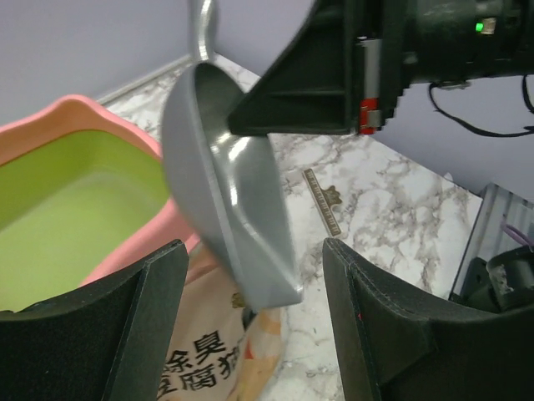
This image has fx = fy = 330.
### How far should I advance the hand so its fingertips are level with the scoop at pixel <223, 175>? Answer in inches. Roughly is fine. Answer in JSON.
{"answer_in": 3}

